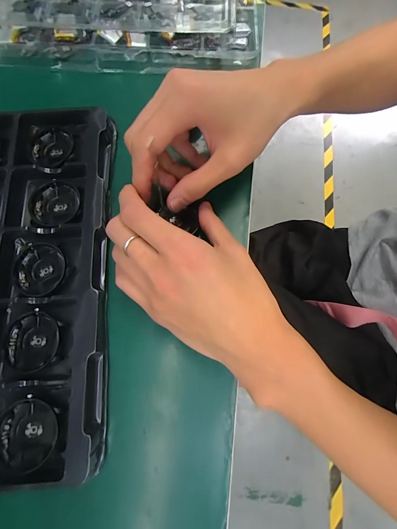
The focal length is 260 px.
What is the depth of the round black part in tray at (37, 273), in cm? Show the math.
Endpoints: (40, 243), (40, 296)
Real size ≈ 4.4 cm
Size in the image = 296 - 243 = 53 px
Distance from the camera = focal length × real size / size in the image = 260 × 4.4 / 53 = 21.6 cm
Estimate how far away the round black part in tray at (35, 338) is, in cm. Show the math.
Endpoints: (32, 312), (32, 373)
Real size ≈ 4.7 cm
Size in the image = 373 - 312 = 61 px
Distance from the camera = focal length × real size / size in the image = 260 × 4.7 / 61 = 20.0 cm
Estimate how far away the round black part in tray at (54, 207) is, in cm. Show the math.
Endpoints: (28, 205), (80, 204)
Real size ≈ 4.7 cm
Size in the image = √((80 - 28)² + (205 - 204)²) = 52 px
Distance from the camera = focal length × real size / size in the image = 260 × 4.7 / 52 = 23.5 cm
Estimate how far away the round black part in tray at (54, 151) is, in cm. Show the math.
Endpoints: (31, 148), (73, 147)
Real size ≈ 4.1 cm
Size in the image = √((73 - 31)² + (148 - 147)²) = 42 px
Distance from the camera = focal length × real size / size in the image = 260 × 4.1 / 42 = 25.4 cm
